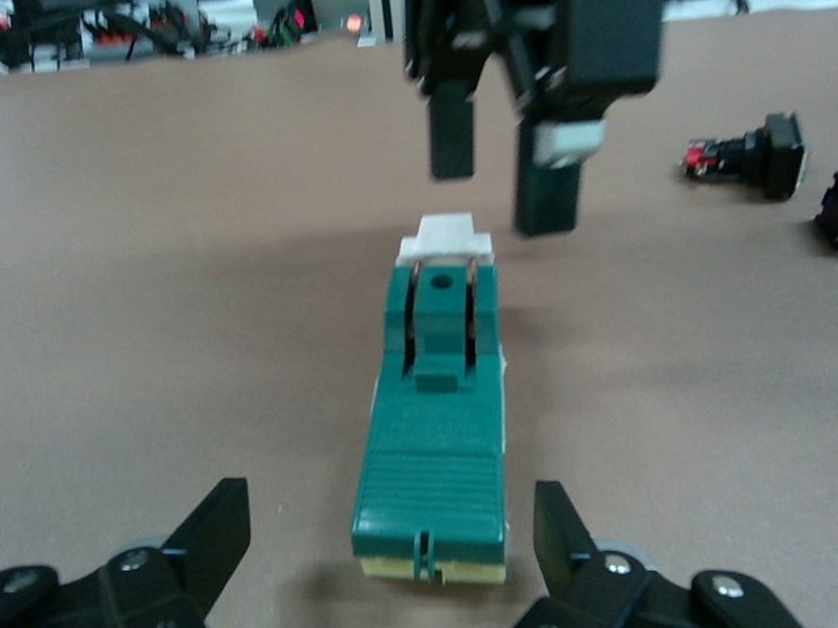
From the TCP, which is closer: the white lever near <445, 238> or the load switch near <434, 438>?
the load switch

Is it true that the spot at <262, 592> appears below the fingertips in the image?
yes

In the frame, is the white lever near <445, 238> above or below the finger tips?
above

